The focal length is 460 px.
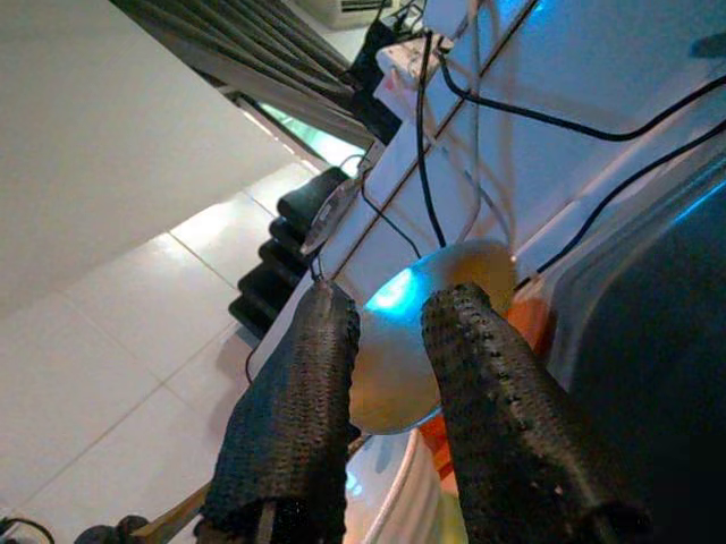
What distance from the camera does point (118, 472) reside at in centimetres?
78.3

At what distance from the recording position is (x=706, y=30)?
0.380 metres

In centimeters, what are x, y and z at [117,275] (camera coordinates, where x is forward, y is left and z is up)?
(97.9, 53.3, -2.1)

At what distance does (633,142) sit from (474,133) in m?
0.160

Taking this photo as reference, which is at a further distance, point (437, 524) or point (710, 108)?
point (710, 108)

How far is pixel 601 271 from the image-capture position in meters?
0.419

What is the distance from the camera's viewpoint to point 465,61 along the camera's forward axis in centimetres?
44.0

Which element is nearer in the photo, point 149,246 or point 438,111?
point 438,111

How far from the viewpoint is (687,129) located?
0.412m

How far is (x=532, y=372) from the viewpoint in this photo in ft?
0.225

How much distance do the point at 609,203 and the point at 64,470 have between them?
0.902 m

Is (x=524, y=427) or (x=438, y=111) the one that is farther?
(x=438, y=111)

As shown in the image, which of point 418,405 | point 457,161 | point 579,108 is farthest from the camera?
point 457,161

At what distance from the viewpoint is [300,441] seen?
60 millimetres

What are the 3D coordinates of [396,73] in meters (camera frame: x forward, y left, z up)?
(0.517, -0.037, 0.220)

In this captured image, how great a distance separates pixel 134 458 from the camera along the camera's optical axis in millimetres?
805

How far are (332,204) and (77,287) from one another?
662 millimetres

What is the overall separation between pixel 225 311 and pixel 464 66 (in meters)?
0.795

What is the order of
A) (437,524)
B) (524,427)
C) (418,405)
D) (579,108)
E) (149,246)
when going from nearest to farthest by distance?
(524,427), (418,405), (437,524), (579,108), (149,246)

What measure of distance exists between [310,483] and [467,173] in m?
0.517

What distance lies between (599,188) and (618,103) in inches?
3.46

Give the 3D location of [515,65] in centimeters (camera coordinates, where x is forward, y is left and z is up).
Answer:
(46.4, -15.5, 20.6)

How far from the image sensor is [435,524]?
269mm
